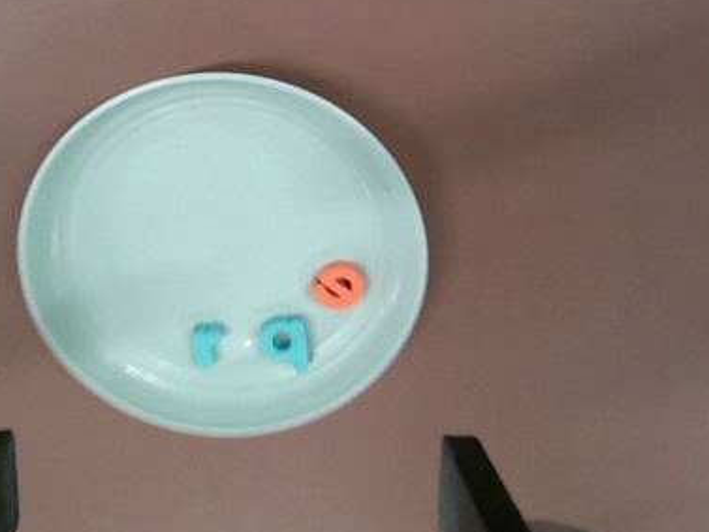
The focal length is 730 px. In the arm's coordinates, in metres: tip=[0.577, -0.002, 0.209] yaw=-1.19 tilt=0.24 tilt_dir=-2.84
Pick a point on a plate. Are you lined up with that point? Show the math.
Plate: pixel (192, 222)
Spot straight below the gripper: (263, 162)
Offset right in the picture ≈ -0.036 m
Offset up in the picture ≈ -0.032 m
Picture right, in the arm's axes = (cos(yaw), sin(yaw)) = (cos(-1.19), sin(-1.19)) = (0.372, -0.928)
Picture up, in the arm's axes = (-sin(yaw), cos(yaw)) = (0.928, 0.372)
Move = offset right · picture right + offset up · picture up = -0.036 · (0.372, -0.928) + (-0.032) · (0.928, 0.372) = (-0.043, 0.022) m
Goal = tip + move = (0.577, -0.002) + (-0.043, 0.022) = (0.534, 0.020) m
Length of the move = √((-0.043)² + 0.022²) = 0.048 m
Lined up (within 0.02 m)? 0.048 ≥ 0.02, so no
